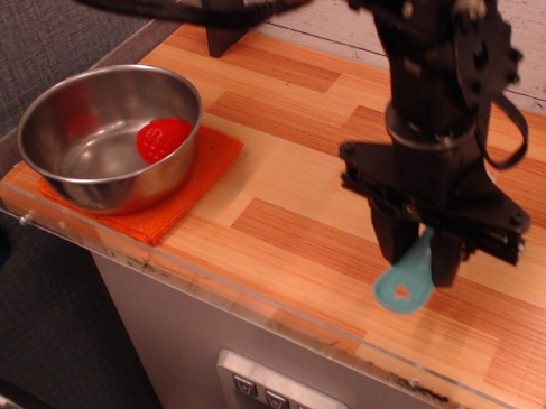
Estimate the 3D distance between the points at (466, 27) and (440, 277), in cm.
16.2
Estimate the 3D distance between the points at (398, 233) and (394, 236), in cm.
0.5
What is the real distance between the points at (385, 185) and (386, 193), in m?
0.004
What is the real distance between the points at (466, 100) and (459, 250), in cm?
9.2
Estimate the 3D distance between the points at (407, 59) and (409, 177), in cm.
6.9
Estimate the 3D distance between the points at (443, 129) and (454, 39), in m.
0.052
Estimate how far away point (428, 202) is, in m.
0.323
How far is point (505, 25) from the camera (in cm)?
28.1
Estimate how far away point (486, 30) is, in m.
0.251
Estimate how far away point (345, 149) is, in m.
0.350
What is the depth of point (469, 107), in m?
0.273
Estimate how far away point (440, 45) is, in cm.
27.6
